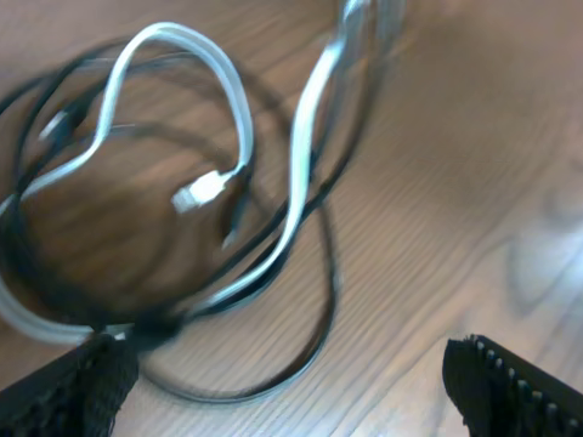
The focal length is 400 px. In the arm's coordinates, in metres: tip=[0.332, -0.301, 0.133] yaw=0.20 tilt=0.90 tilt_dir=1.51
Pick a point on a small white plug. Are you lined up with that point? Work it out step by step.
Small white plug: pixel (202, 189)
Spot straight below the gripper: (212, 373)
Error right in the picture ≈ -0.017 m
Error up in the picture ≈ 0.108 m
Picture right, in the arm's axes = (cos(yaw), sin(yaw)) = (cos(0.20), sin(0.20)) = (0.980, 0.199)
Picture up, in the arm's axes = (-sin(yaw), cos(yaw)) = (-0.199, 0.980)
Move = error right · picture right + error up · picture up = -0.017 · (0.980, 0.199) + 0.108 · (-0.199, 0.980) = (-0.038, 0.102) m
New position = tip + move = (0.332, -0.301) + (-0.038, 0.102) = (0.294, -0.199) m
Length of the move = √((-0.038)² + 0.102²) = 0.109 m
Lined up (within 0.02 m)? 0.109 ≥ 0.02, so no
